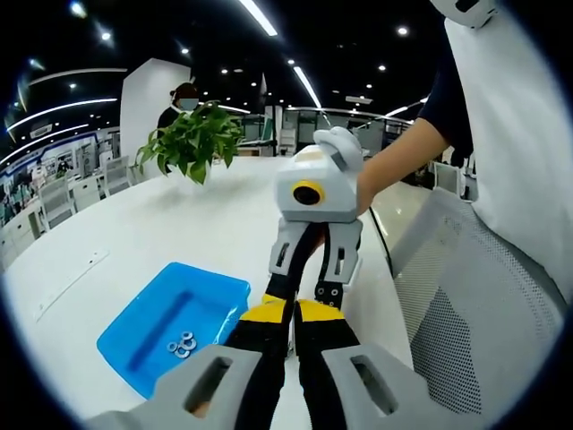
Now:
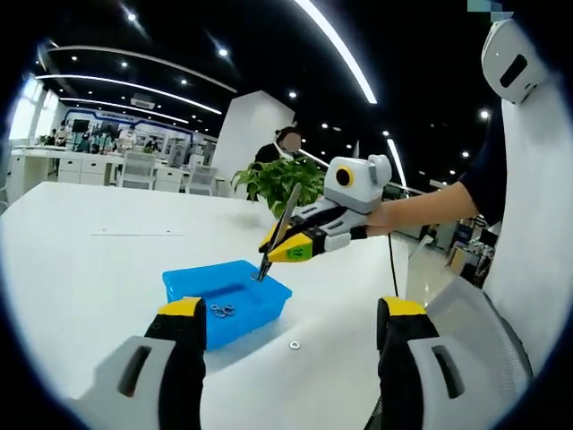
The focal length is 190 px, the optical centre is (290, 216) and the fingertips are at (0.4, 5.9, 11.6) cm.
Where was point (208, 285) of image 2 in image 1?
[149, 320]
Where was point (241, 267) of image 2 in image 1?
[176, 271]
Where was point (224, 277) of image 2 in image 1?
[163, 296]
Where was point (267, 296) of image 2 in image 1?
[222, 298]
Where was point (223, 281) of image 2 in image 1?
[165, 303]
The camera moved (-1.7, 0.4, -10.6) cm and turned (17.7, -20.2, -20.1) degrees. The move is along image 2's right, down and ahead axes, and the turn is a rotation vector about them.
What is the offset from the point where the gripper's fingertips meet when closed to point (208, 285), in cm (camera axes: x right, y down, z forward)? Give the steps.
In image 1: (149, 320)
Lens distortion: noticeable, but triangulation still works here
With the camera's turn undone = (149, 320) rotated by (-17.7, 20.2, 20.1) degrees = (185, 331)
Shift in y = 331 − 285 = 46 px
Pixels from centre = 331 − 216 = 115 px
Depth = (focal length × move down − pixels from centre × move ahead) / shift = (190 × 0.4 − 115 × (-10.6)) / 46 = (76 − (-1219)) / 46 = 1295 / 46 = 28.2 cm
Right of the camera ≈ -13.9 cm
Down from the camera ≈ 11.7 cm
From the fingertips = (right, down, depth) − fingertips = (-13.9, 11.7, 28.2) − (0.4, 5.9, 11.6) = (-14.3, 5.8, 16.6) cm
Between the fingers? no
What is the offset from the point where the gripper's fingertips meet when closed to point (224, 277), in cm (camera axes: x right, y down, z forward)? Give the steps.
In image 1: (163, 296)
Lens distortion: noticeable, but triangulation still works here
With the camera's turn undone = (163, 296) rotated by (-17.7, 20.2, 20.1) degrees = (205, 314)
Shift in y = 314 − 277 = 37 px
Pixels from centre = 314 − 216 = 98 px
Depth = (focal length × move down − pixels from centre × move ahead) / shift = (190 × 0.4 − 98 × (-10.6)) / 37 = (76 − (-1038.8)) / 37 = 1114.8 / 37 = 30.1 cm
Right of the camera ≈ -11.4 cm
Down from the camera ≈ 10.5 cm
From the fingertips = (right, down, depth) − fingertips = (-11.4, 10.5, 30.1) − (0.4, 5.9, 11.6) = (-11.8, 4.6, 18.5) cm
Between the fingers? no
